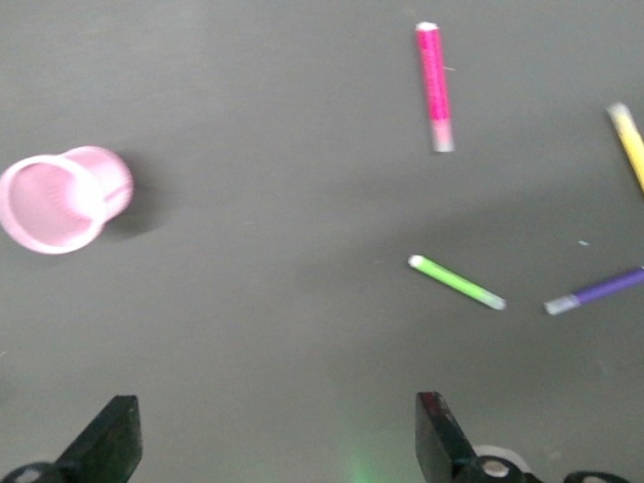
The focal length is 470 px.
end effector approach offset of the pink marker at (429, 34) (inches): 13.4
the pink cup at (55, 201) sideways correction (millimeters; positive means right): -265
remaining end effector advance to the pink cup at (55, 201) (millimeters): 352
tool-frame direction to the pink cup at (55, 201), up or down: up
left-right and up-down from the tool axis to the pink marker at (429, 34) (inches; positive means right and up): 5.2, 9.9
